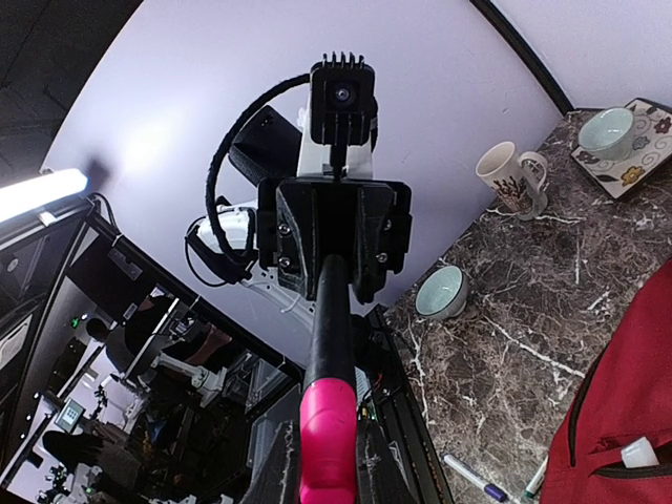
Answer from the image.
Please compute the straight-line distance between the point at (378, 334) and the point at (379, 228).
a) 31 centimetres
b) 65 centimetres
c) 134 centimetres
d) 15 centimetres
=> b) 65 centimetres
Please compute the straight-line distance between the point at (187, 447) and the point at (151, 353).
a) 238 centimetres
b) 483 centimetres
=> a) 238 centimetres
Please compute the straight-line distance between the point at (404, 219) and the point at (142, 458).
a) 312 centimetres
b) 588 centimetres
=> a) 312 centimetres
Between the point at (404, 219) and the point at (151, 353), how much farther out is the latter?
a) 77 centimetres
b) 26 centimetres
c) 44 centimetres
=> a) 77 centimetres
Checking: how far is the point at (412, 307) from my camera right now?
a) 332 centimetres
b) 126 centimetres
c) 78 centimetres
d) 204 centimetres
=> c) 78 centimetres
Compute the depth of the point at (142, 458) in camera coordinates.
a) 235 centimetres
b) 341 centimetres
c) 496 centimetres
d) 721 centimetres
=> a) 235 centimetres
Depth ordering question: the point at (379, 228) in front of the point at (187, 447) relative to the camera?
a) No
b) Yes
=> b) Yes
